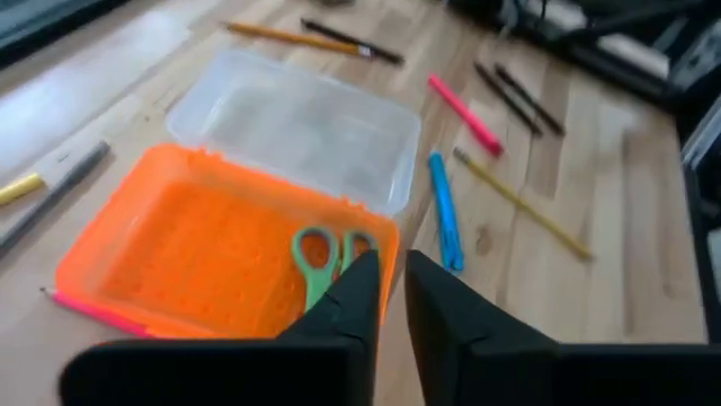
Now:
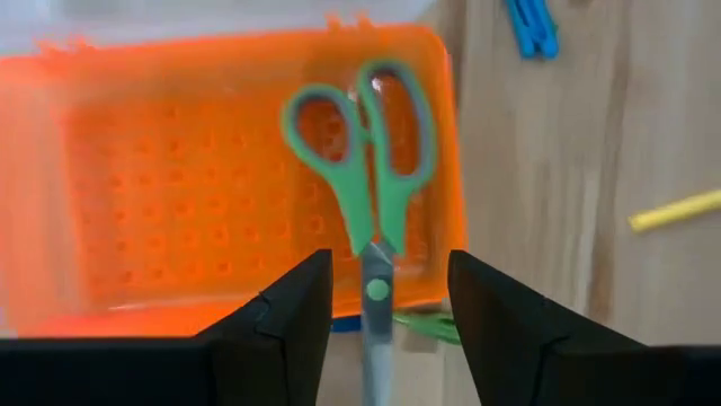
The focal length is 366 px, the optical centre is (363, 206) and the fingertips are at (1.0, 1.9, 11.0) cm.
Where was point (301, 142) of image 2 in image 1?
[300, 251]
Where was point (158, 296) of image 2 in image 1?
[149, 309]
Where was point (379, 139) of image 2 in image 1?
[345, 267]
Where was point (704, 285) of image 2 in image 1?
out of view
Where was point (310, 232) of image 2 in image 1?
[275, 310]
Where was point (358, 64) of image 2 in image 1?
[349, 227]
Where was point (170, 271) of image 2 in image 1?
[169, 297]
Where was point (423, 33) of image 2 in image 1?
[390, 226]
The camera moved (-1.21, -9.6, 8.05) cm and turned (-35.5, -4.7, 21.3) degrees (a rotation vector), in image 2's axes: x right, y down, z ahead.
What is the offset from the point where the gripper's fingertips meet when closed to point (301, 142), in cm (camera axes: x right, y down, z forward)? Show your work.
In image 1: (300, 251)
Lens distortion: small
Without the rotation = (300, 251) rotated by (35.5, 4.7, -21.3) degrees = (303, 32)
Shift in y = 32 − 142 = -110 px
Pixels from centre = 32 − 206 = -174 px
Depth = (focal length × move down − pixels from centre × move ahead) / shift = (366 × (-9.6) − (-174) × 8.05) / (-110) = (-3513.6 − (-1400.7)) / (-110) = -2112.9 / (-110) = 19.2 cm
Right of the camera = (x − centre x) × depth / focal length = (301 − 363) × 19.2 / 366 = -3.3 cm
Down from the camera = (y − centre y) × depth / focal length = (142 − 206) × 19.2 / 366 = -3.4 cm
From the fingertips = (right, down, depth) − fingertips = (-3.3, -3.4, 19.2) − (1.0, 1.9, 11.0) = (-4.3, -5.3, 8.2) cm
Between the fingers? no
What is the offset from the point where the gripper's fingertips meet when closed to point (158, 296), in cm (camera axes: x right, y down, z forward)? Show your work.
In image 1: (149, 309)
Lens distortion: small
Without the rotation = (149, 309) rotated by (35.5, 4.7, -21.3) degrees = (201, 143)
Shift in y = 143 − 296 = -153 px
Pixels from centre = 143 − 206 = -63 px
Depth = (focal length × move down − pixels from centre × move ahead) / shift = (366 × (-9.6) − (-63) × 8.05) / (-153) = (-3513.6 − (-507.15)) / (-153) = -3006.45 / (-153) = 19.6 cm
Right of the camera = (x − centre x) × depth / focal length = (158 − 363) × 19.6 / 366 = -11.0 cm
Down from the camera = (y − centre y) × depth / focal length = (296 − 206) × 19.6 / 366 = 4.8 cm
From the fingertips = (right, down, depth) − fingertips = (-11.0, 4.8, 19.6) − (1.0, 1.9, 11.0) = (-12.0, 2.9, 8.6) cm
Between the fingers? no
